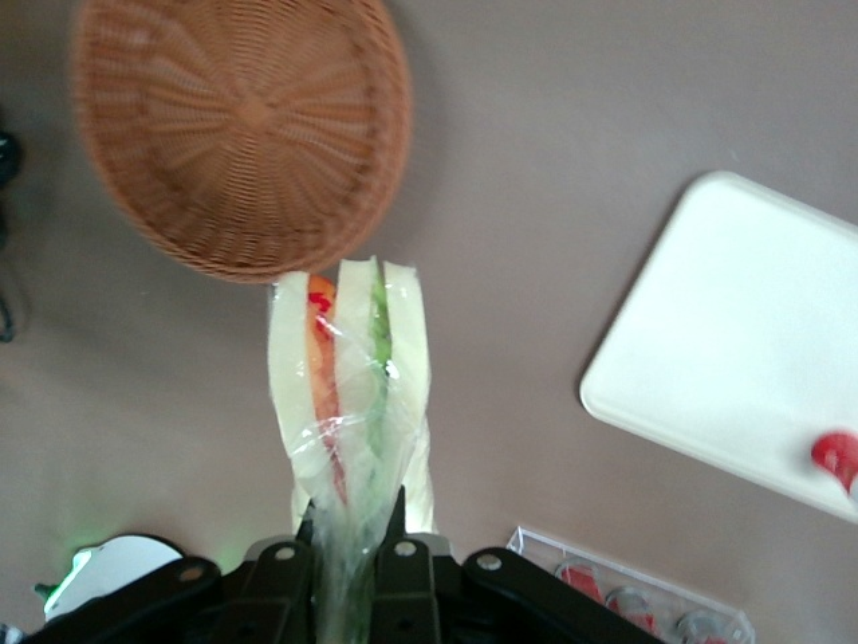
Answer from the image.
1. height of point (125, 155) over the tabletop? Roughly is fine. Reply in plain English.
Its height is 3 cm.
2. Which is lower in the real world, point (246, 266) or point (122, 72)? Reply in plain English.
It's point (122, 72).
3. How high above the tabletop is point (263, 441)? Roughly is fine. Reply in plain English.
It's 0 cm up.
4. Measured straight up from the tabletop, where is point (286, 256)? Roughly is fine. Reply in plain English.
It's 4 cm up.
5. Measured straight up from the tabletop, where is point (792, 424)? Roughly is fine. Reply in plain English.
It's 0 cm up.
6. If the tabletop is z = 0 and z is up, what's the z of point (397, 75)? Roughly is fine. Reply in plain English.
Its height is 6 cm.
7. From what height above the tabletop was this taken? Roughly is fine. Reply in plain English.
The camera is at 51 cm.
